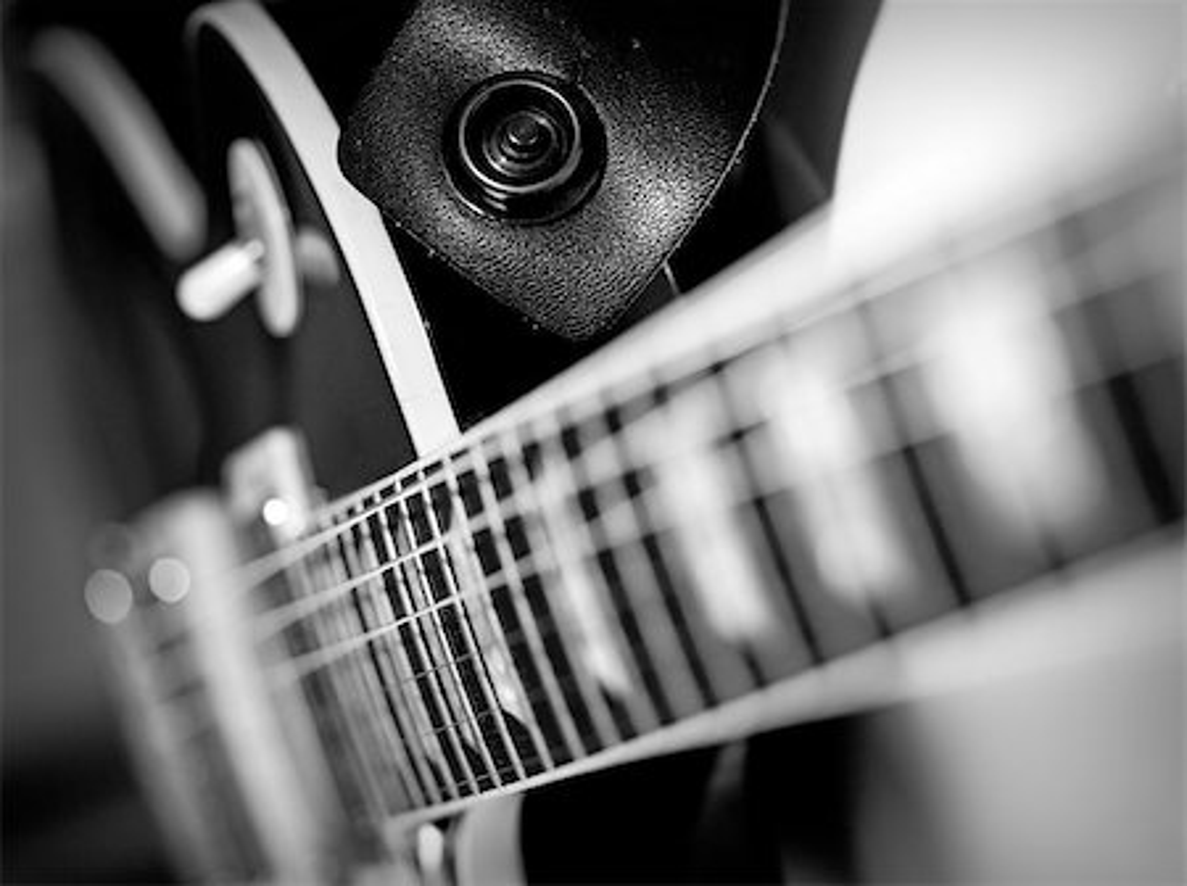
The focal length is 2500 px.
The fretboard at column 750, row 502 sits 0.418 meters from the camera.
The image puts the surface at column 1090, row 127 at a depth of 0.400 meters.
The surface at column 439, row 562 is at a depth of 0.439 meters.
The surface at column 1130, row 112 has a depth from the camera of 0.399 meters.
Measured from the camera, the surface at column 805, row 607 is 0.417 meters away.
